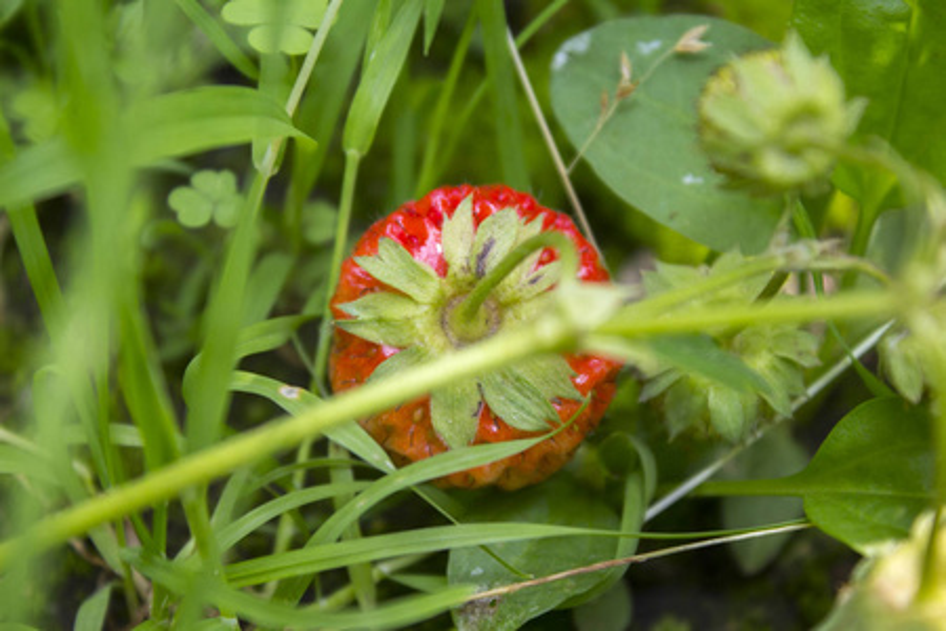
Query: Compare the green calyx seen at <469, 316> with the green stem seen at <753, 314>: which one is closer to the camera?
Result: The green stem.
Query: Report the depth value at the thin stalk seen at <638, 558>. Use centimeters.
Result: 13.9 centimetres.
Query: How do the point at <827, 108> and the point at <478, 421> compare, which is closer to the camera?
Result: The point at <827, 108>.
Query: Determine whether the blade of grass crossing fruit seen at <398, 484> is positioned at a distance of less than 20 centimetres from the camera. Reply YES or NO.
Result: YES.
